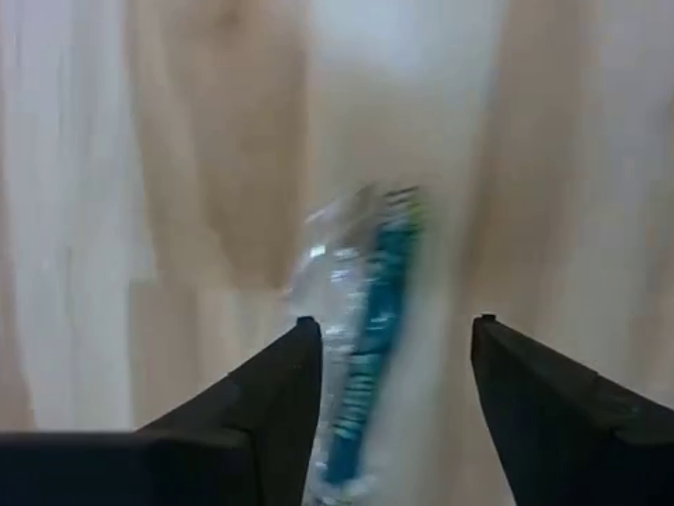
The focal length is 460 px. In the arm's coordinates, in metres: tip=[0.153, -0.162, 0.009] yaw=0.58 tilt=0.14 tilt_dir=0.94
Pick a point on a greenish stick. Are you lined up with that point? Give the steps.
Greenish stick: pixel (365, 338)
Spot straight below the gripper: (384, 305)
Gap right in the image ≈ -0.005 m
Gap up in the image ≈ -0.010 m
Image right, in the arm's axes = (cos(yaw), sin(yaw)) = (cos(0.58), sin(0.58)) = (0.836, 0.548)
Image up, in the arm's axes = (-sin(yaw), cos(yaw)) = (-0.548, 0.836)
Move = gap right × image right + gap up × image up = -0.005 × (0.836, 0.548) + (-0.010) × (-0.548, 0.836) = (0.001, -0.011) m
Goal = tip + move = (0.153, -0.162) + (0.001, -0.011) = (0.154, -0.173) m
Length of the move = √(0.001² + (-0.011)²) = 0.011 m
Lined up (within 0.02 m)? 0.011 < 0.02, so yes
